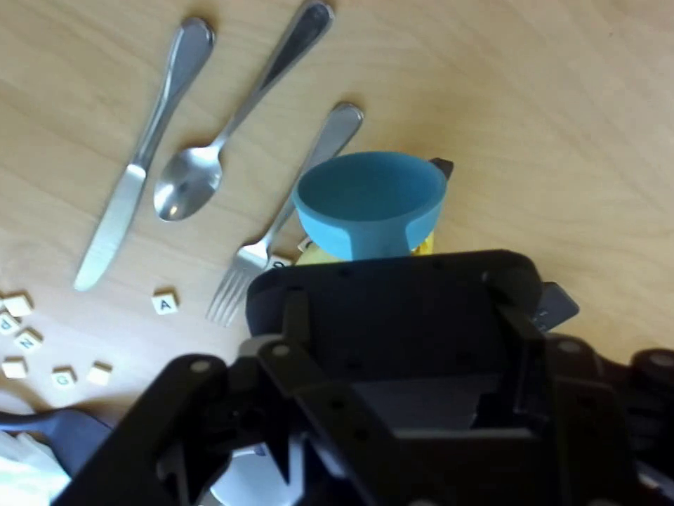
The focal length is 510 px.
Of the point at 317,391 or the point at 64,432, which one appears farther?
the point at 64,432

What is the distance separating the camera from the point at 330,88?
37.3 centimetres

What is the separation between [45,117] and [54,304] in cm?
17.1

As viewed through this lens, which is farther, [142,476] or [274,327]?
[274,327]

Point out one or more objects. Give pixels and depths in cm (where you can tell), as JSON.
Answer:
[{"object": "spoon", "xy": [191, 180], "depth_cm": 38.8}, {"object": "scoop", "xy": [370, 189], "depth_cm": 22.7}, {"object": "block", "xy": [279, 263]}, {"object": "knife", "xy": [131, 182], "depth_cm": 39.2}]

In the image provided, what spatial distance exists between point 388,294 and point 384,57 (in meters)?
0.255

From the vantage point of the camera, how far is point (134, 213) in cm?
40.8

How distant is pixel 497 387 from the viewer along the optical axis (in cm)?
14.2

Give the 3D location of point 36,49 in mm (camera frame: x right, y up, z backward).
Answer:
(-207, 140, -343)

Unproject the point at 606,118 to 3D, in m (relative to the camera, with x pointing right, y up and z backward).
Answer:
(0.200, 0.101, -0.400)

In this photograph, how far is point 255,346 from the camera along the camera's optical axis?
0.131 metres

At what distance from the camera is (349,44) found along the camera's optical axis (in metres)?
0.360

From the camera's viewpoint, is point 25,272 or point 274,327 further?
point 25,272

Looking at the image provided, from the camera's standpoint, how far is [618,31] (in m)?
0.370

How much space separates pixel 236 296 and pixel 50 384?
21.6 centimetres

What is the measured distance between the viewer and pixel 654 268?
1.545 ft

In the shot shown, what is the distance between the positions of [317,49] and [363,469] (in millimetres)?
332

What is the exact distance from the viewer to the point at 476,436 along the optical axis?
0.098 m
